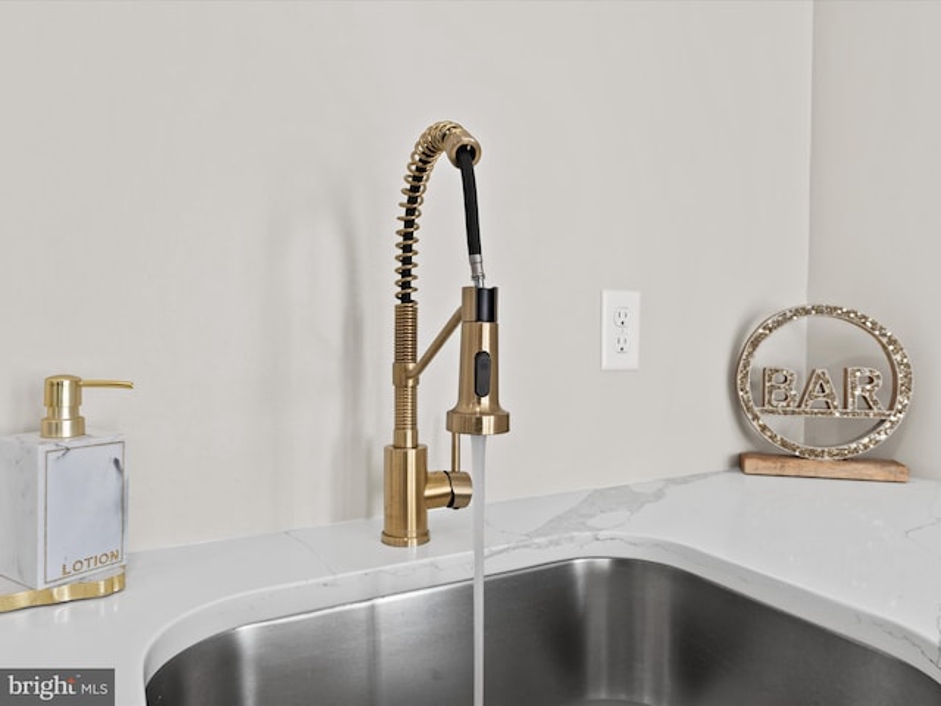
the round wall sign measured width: 0.25 m
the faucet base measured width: 0.04 m
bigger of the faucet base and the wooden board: the wooden board
